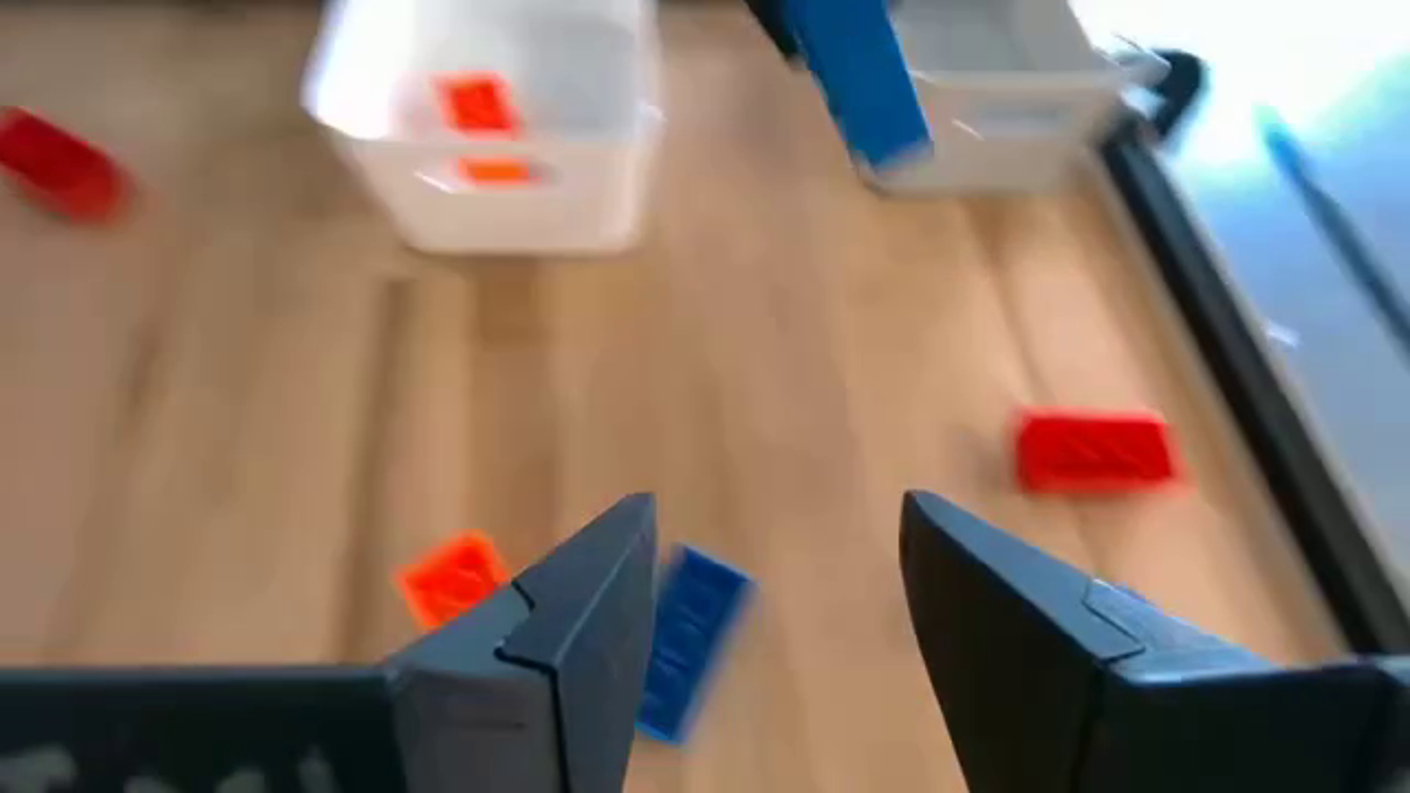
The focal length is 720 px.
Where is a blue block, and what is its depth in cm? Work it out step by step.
Location: (708, 587)
Edges: (642, 729), (717, 563)
Span in pixels = sqrt((717 - 642)**2 + (729 - 563)**2) = 182 px
Real span ~ 6.3 cm
Depth = focal length * real span / span in pixels = 720 * 6.3 / 182 = 24.9 cm
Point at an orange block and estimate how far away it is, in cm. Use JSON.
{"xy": [457, 576], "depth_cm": 26.3}
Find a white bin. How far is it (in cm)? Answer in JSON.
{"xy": [569, 53], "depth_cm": 43.8}
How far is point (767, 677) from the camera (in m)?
0.276
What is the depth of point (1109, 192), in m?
0.418
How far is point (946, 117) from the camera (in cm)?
34.5
